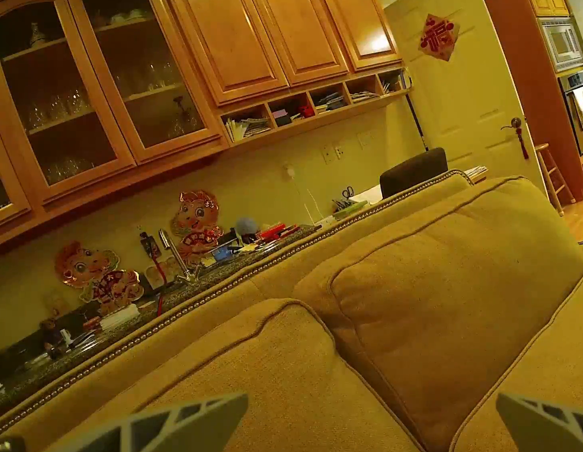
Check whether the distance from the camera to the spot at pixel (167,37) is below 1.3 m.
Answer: no
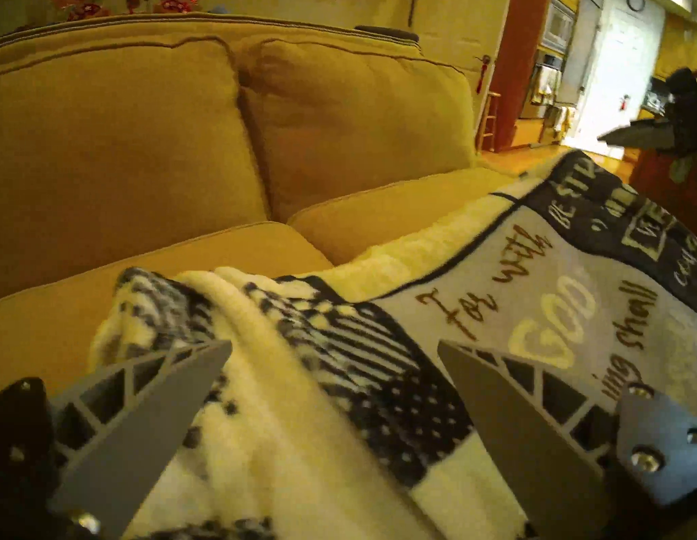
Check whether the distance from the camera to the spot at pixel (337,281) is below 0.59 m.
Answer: yes
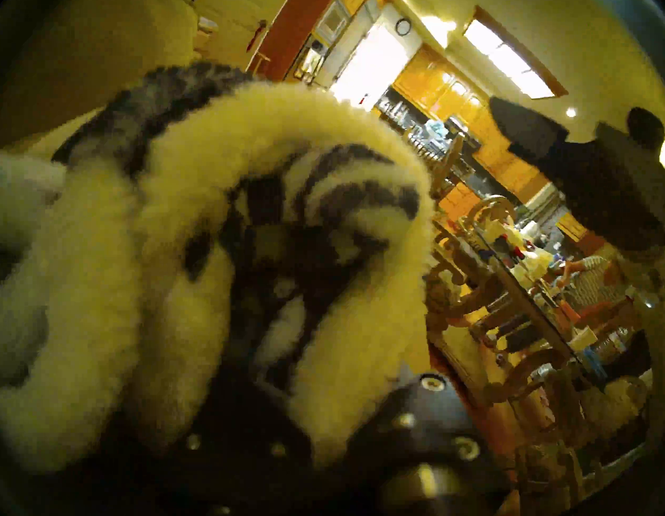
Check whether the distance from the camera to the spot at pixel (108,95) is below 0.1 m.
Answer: no
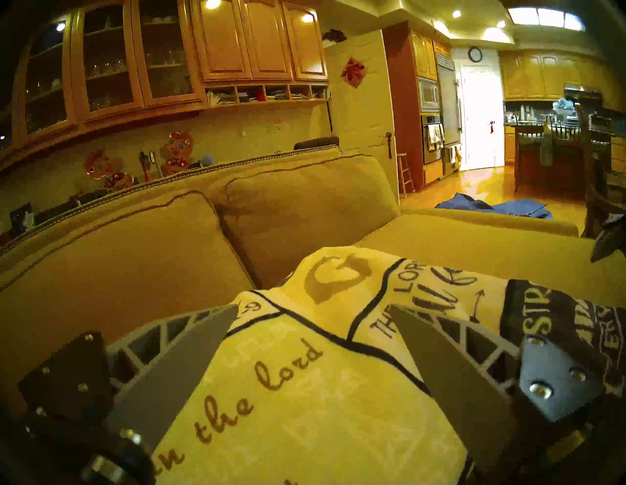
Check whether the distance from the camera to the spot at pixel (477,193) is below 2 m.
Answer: no
